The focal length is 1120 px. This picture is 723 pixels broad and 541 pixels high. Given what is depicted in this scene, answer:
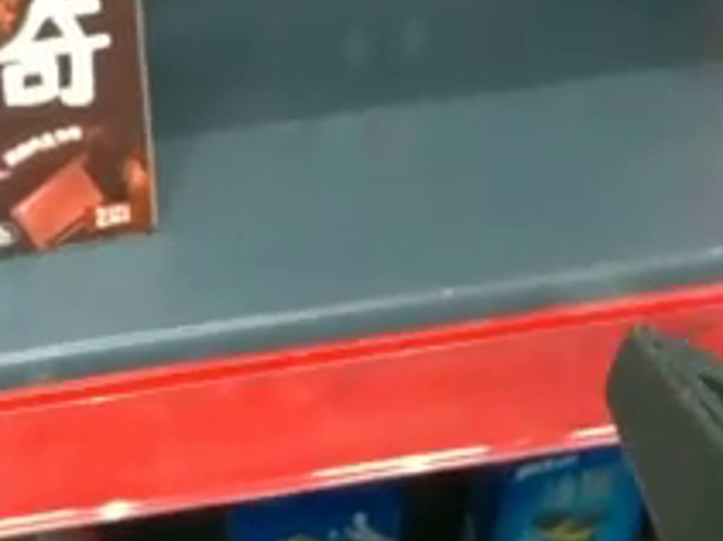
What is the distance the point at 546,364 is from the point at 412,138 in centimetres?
10.7

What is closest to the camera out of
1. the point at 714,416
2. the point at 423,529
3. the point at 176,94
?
the point at 714,416

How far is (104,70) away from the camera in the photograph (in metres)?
0.313

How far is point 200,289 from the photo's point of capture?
31.9 centimetres

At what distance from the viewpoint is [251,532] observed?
627 mm

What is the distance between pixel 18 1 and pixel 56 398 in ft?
0.345

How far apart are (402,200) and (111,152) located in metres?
0.093

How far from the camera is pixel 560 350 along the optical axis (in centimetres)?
32.8

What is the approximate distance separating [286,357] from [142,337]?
0.127ft

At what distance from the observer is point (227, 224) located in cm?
35.0

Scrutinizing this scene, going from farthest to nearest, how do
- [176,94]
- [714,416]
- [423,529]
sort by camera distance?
1. [423,529]
2. [176,94]
3. [714,416]

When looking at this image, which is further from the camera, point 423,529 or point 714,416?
point 423,529

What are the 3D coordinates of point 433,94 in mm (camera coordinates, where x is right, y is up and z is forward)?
(23, 61, 429)

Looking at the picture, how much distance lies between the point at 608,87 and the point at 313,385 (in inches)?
7.26

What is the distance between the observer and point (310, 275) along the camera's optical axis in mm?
327

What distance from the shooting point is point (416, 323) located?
319 millimetres

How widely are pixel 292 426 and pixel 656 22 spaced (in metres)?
0.254

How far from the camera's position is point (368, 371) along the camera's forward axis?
311 mm

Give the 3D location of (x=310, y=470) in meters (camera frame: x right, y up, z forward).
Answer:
(-0.014, -0.055, 0.309)

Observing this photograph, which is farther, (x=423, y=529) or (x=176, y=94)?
(x=423, y=529)

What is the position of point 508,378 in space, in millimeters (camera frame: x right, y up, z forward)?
(39, -30, 324)

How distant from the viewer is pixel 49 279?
31.9 centimetres

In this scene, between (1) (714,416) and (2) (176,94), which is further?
(2) (176,94)
